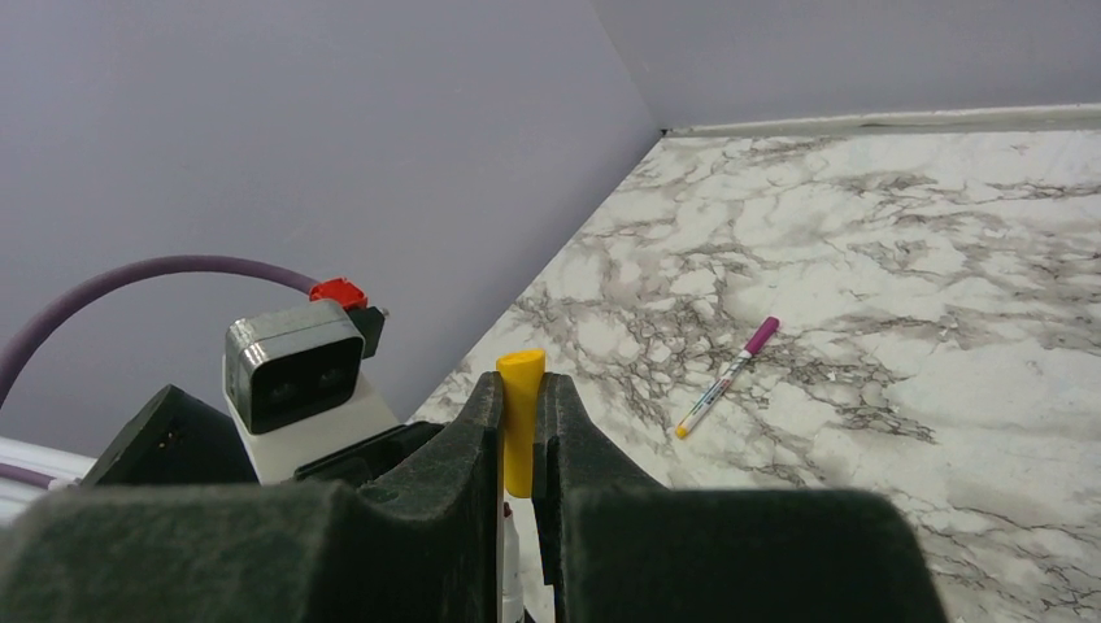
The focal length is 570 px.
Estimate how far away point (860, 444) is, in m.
0.409
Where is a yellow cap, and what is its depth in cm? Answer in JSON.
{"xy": [521, 366], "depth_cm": 13.6}
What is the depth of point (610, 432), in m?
0.549
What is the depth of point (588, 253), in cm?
78.6
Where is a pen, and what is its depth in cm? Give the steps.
Location: (770, 325)
Opposite edges: (678, 435), (776, 319)
Span in pixels = sqrt((776 - 678)**2 + (435 - 319)**2) = 152 px
True span ~ 14.0 cm
Distance from the camera = focal length * true span / span in pixels = 570 * 14.0 / 152 = 52.5 cm
